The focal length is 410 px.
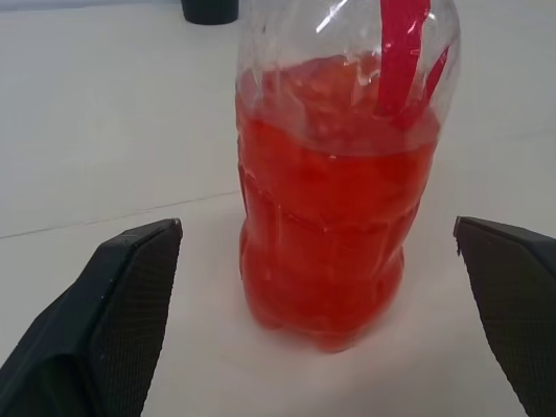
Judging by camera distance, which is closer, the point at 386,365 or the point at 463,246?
the point at 463,246

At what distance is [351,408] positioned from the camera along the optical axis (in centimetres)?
14.3

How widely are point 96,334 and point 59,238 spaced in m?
0.16

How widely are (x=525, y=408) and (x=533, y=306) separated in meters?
0.02

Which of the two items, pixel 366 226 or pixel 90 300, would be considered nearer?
pixel 90 300

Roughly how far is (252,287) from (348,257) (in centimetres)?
4.3

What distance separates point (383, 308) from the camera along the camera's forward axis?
0.16 m

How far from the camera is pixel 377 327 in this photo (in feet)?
0.55

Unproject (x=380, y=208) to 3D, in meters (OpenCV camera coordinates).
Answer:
(0.028, 0.000, 0.113)

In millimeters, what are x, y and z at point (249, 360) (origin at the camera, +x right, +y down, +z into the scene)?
(-11, 57, 157)

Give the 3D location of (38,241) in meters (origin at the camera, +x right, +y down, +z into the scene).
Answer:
(-0.117, 0.016, 0.202)

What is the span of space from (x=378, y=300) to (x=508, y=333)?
75 mm

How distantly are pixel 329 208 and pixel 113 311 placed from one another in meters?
0.07

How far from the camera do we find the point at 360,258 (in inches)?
5.02

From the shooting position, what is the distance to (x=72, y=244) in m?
0.20

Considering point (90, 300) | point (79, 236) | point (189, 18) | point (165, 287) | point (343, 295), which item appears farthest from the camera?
point (189, 18)

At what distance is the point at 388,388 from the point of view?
14.7 cm

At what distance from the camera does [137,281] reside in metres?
0.07

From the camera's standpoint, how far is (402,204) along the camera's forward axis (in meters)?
0.12

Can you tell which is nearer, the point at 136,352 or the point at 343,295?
the point at 136,352

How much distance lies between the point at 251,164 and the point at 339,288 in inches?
2.06

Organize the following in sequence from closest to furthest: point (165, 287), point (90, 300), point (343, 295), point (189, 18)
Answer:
point (90, 300) → point (165, 287) → point (343, 295) → point (189, 18)

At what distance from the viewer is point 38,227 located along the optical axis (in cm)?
21.0
